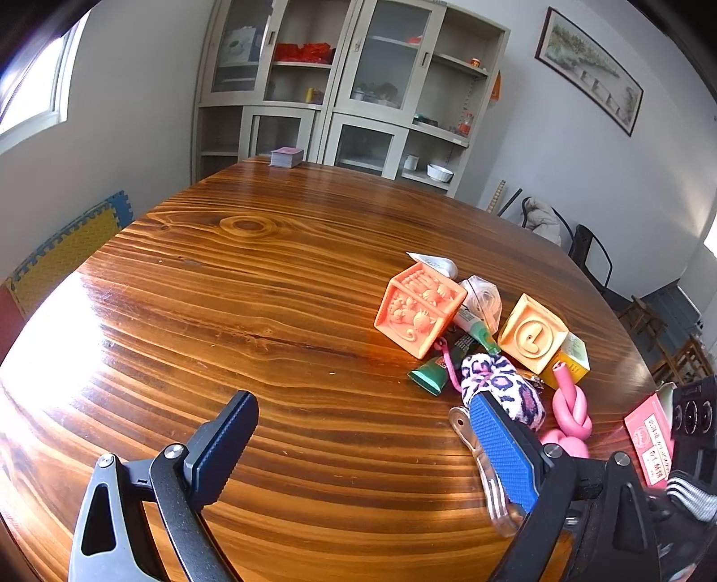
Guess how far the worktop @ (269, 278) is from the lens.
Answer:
26.5 centimeters
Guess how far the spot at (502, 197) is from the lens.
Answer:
176.3 centimeters
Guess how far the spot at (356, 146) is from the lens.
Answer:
139.7 centimeters
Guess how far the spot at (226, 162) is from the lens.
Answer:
144.9 centimeters
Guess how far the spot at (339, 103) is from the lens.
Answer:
115.9 centimeters
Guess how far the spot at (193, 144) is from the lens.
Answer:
122.5 centimeters
